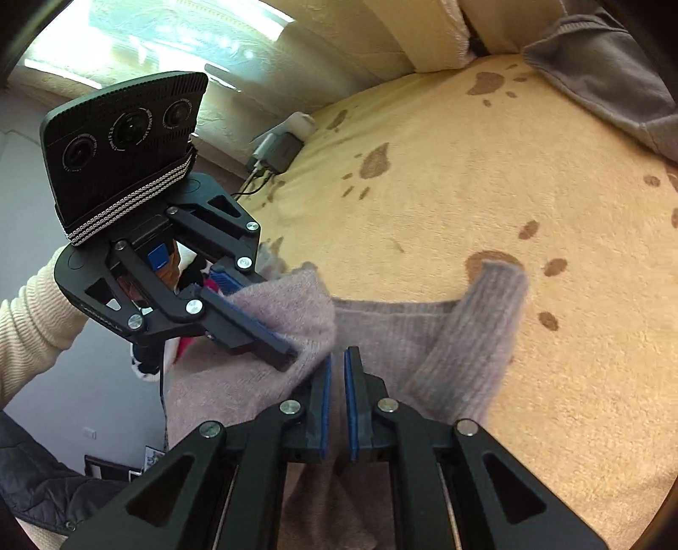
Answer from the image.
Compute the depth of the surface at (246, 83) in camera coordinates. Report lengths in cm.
35.9 cm
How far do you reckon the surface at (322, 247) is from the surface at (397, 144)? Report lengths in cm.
11.7 cm
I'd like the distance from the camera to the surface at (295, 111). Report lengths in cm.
41.7 cm
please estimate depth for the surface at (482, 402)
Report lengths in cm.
8.0 cm
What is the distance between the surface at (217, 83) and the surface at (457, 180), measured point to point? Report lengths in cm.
59.0 cm
